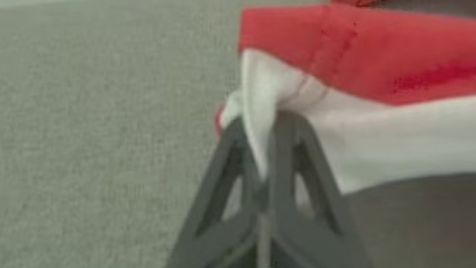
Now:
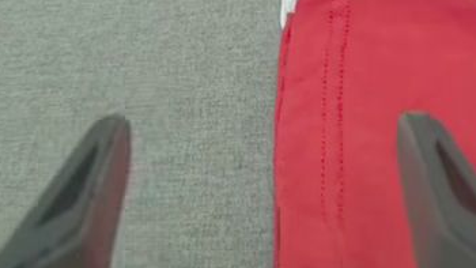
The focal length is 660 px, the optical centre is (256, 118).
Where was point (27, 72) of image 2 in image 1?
out of view
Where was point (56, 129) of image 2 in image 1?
out of view
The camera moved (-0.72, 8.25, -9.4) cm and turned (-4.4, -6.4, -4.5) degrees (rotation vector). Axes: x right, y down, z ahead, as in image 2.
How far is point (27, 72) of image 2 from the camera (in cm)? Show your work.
In image 1: out of view, so can't triangulate
Depth ≈ 24.3 cm
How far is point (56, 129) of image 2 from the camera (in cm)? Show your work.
In image 1: out of view, so can't triangulate
Depth ≈ 22.0 cm
